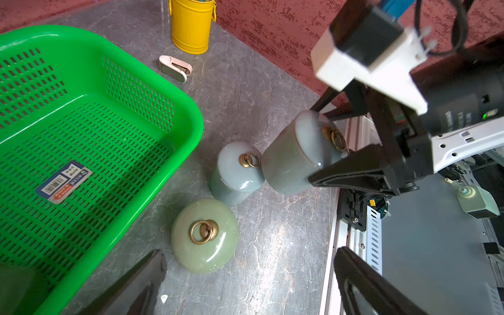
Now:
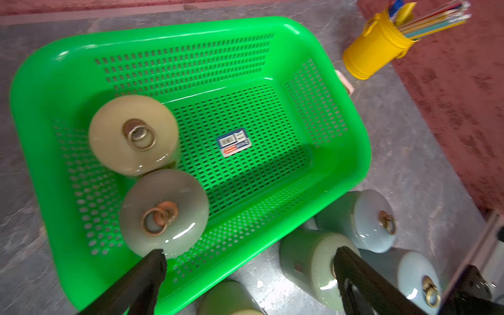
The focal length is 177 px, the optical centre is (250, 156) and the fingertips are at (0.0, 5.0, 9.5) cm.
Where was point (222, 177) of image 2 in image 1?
[65, 226]
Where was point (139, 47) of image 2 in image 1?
out of view
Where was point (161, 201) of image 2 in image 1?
out of view
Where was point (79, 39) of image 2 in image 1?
out of view
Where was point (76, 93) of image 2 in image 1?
out of view
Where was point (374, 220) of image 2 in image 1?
[239, 167]
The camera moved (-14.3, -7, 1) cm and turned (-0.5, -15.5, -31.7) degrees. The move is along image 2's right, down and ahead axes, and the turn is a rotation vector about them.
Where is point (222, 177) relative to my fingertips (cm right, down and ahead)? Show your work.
Match in image 1: (65, 226)
Lens distortion: small
With the camera's turn undone = (65, 226) rotated by (0.5, 15.5, 31.7) degrees = (137, 136)
Parallax in x = 137 - 222 = -85 px
Pixels from centre = 137 - 250 = -113 px
Depth = (focal length × move right - pixels from centre × move ahead) / parallax = (177 × (-14.3) - (-113) × 1) / (-85) = (-2531.1 - (-113)) / (-85) = -2418.1 / (-85) = 28.4 cm
Right of the camera ≈ -4.4 cm
Down from the camera ≈ 3.2 cm
Offset = (right, down, depth) - fingertips = (-4.4, 3.2, 28.4) - (0.0, 5.0, 9.5) = (-4.4, -1.8, 18.9) cm
Between the fingers? no
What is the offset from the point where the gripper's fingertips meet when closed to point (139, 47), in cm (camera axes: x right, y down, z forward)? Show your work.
Match in image 1: out of view, so can't triangulate
Estimated depth ≈ 20.7 cm
Right of the camera ≈ -12.9 cm
Down from the camera ≈ -11.9 cm
Offset = (right, down, depth) - fingertips = (-12.9, -11.9, 20.7) - (0.0, 5.0, 9.5) = (-12.9, -16.9, 11.2) cm
Between the fingers? no
